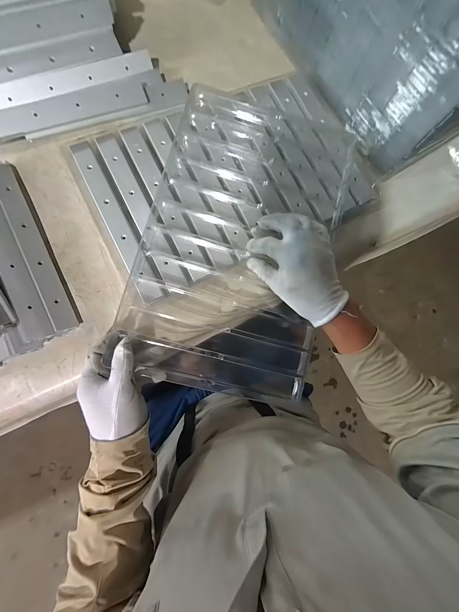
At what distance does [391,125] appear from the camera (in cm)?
35.2

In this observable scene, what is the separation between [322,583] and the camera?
0.15 m

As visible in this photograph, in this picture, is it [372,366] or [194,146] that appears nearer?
[372,366]

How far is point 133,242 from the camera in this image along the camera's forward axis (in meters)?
0.33

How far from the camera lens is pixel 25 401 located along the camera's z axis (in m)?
0.31

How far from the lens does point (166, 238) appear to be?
33.7 centimetres

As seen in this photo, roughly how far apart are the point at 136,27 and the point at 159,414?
2.303 ft

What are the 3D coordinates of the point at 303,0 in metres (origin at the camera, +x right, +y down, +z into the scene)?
(0.115, -0.473, 0.349)

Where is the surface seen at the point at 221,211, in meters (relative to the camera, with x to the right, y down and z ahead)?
(-0.013, -0.147, 0.353)

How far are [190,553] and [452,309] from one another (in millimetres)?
1520

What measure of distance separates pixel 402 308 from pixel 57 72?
1.48 metres

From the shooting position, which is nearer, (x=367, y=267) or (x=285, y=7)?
(x=285, y=7)

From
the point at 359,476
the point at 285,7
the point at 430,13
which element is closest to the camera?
the point at 359,476

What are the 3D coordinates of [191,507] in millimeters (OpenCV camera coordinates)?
(-45, 240, 269)

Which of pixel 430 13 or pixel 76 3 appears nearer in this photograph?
pixel 430 13

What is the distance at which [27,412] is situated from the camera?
0.31 m

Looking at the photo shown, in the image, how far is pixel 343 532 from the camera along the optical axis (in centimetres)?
17.8

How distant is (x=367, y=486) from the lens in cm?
21.5

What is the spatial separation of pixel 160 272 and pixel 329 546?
0.33 m

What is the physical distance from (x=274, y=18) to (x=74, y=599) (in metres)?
0.86

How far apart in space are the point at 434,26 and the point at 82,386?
0.60 metres

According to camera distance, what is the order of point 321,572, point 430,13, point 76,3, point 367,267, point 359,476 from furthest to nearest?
point 367,267
point 76,3
point 430,13
point 359,476
point 321,572

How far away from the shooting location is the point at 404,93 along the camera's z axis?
32.1 centimetres
